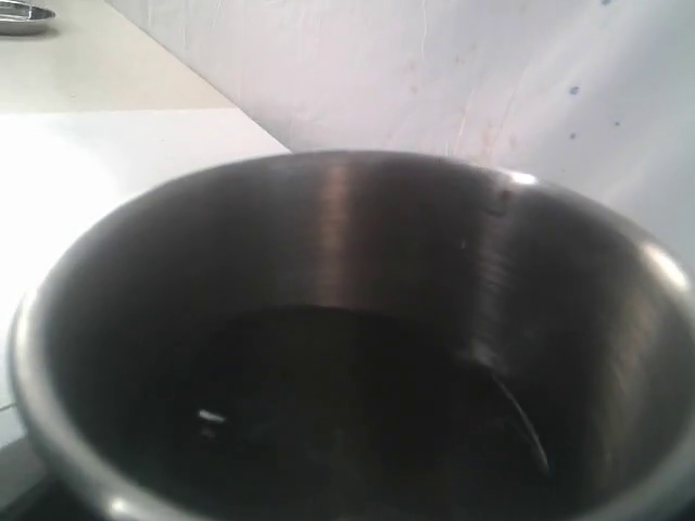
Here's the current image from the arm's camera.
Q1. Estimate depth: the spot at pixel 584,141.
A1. About 20.9 inches from the camera.

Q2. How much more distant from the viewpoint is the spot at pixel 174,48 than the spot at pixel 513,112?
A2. The spot at pixel 174,48 is 23.9 inches farther back.

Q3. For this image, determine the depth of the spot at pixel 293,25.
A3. 35.4 inches or so.

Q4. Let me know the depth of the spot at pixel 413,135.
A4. About 28.1 inches.

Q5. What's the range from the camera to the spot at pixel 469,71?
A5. 24.9 inches from the camera.

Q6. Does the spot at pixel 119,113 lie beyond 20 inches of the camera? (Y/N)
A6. Y.

